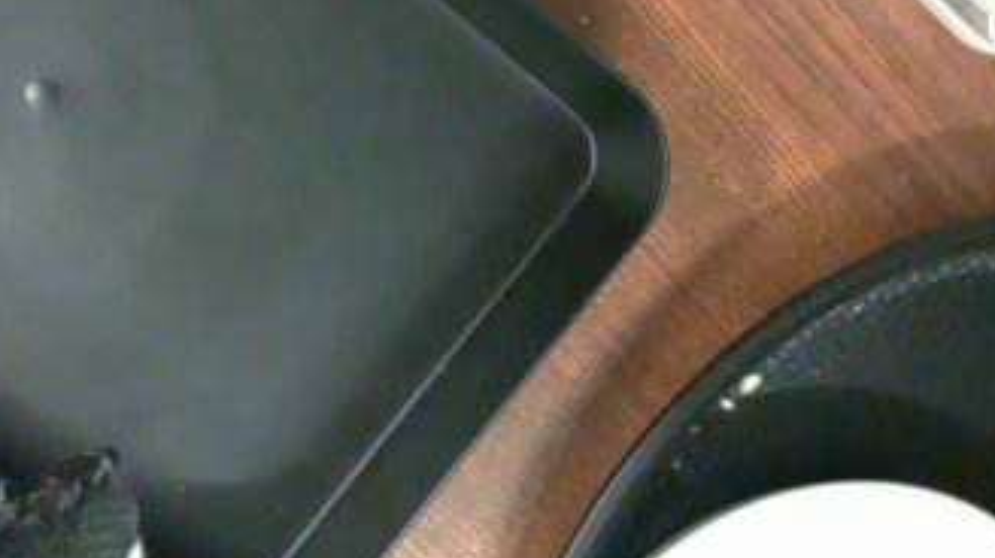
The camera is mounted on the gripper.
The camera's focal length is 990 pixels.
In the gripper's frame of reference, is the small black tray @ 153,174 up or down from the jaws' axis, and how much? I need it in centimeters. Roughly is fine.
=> 4 centimeters down.
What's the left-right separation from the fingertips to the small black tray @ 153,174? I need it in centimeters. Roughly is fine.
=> 12 centimeters to the left.
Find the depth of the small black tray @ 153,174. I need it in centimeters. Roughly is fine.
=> 25 centimeters.
